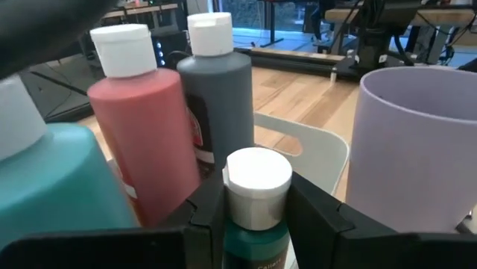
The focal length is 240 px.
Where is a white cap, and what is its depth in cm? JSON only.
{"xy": [257, 171], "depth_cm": 9.3}
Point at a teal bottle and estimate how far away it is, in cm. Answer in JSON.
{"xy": [62, 193], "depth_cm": 7.6}
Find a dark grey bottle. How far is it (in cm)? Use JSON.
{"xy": [216, 70], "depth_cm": 16.0}
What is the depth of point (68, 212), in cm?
7.9
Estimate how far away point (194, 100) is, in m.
0.17
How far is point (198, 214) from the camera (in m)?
0.07
